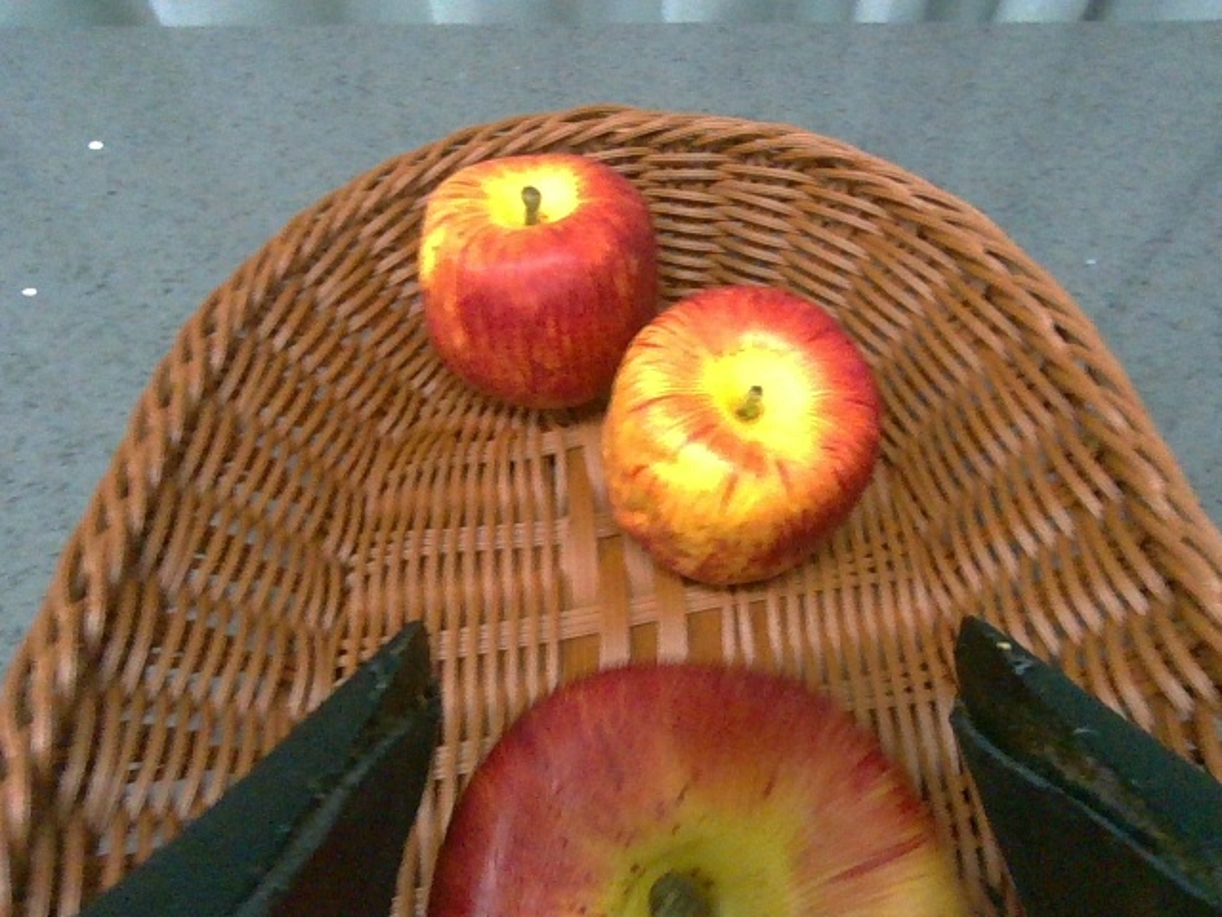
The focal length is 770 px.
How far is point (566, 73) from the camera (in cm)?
40.2
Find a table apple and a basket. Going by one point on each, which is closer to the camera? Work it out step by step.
Table apple: at (537, 239), depth ≈ 19.5 cm
Basket: at (312, 491), depth ≈ 21.7 cm
Depths: 19.5 < 21.7
Closer to the camera: table apple
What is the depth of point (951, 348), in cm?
21.5
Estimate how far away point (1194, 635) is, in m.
0.149
